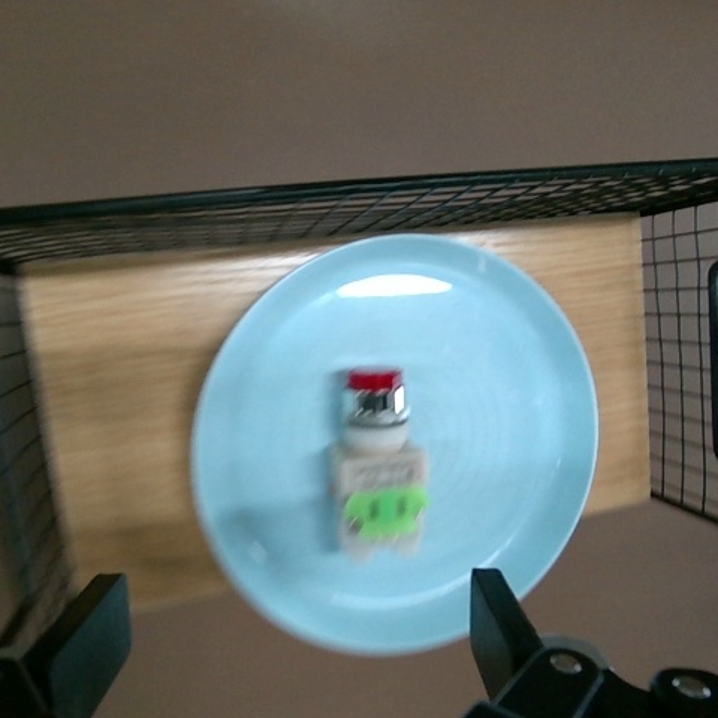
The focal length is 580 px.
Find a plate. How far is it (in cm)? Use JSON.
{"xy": [500, 388], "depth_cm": 29.1}
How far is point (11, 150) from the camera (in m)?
0.34
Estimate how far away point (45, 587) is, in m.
0.25
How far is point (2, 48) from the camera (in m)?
0.34
